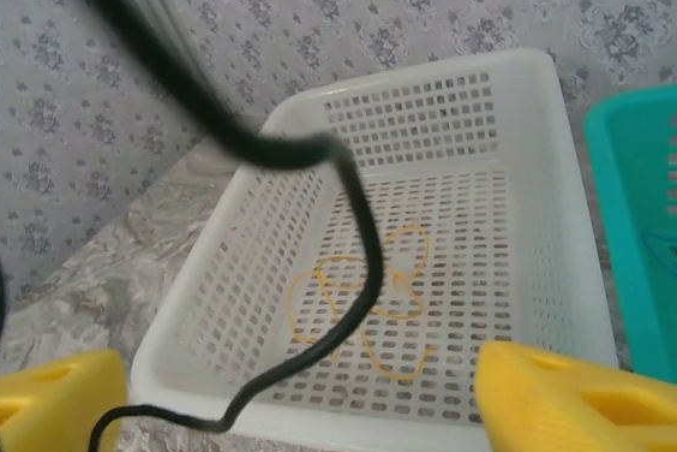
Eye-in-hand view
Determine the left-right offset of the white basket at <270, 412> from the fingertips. Left 0.5 inches
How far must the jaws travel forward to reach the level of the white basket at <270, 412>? Around 3.8 inches
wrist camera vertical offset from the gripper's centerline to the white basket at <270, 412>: Down 5.1 inches
